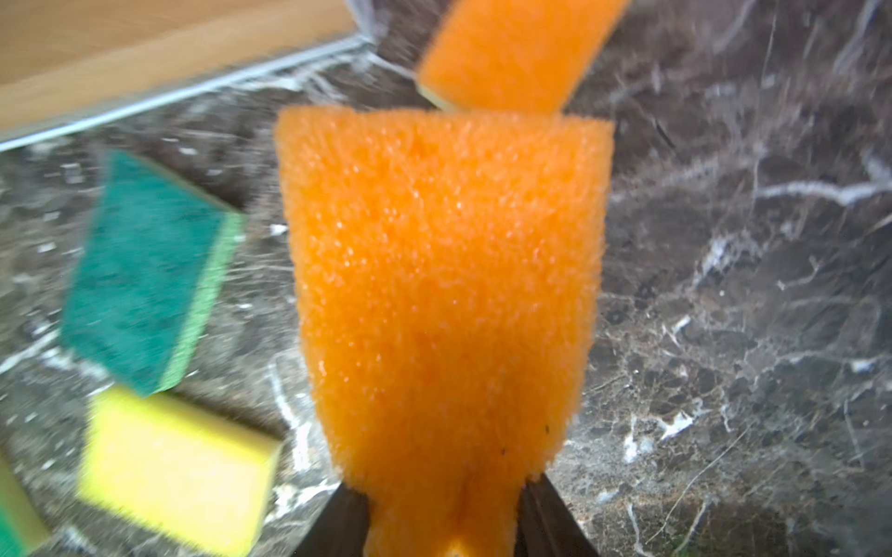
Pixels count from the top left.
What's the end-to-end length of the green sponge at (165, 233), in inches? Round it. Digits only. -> 5
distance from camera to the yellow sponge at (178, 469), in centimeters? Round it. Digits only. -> 19
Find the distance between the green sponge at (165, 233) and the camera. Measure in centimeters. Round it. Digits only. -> 17
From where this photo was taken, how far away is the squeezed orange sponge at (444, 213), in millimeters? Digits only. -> 64
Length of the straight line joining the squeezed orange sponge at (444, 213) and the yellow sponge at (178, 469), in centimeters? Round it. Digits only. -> 24
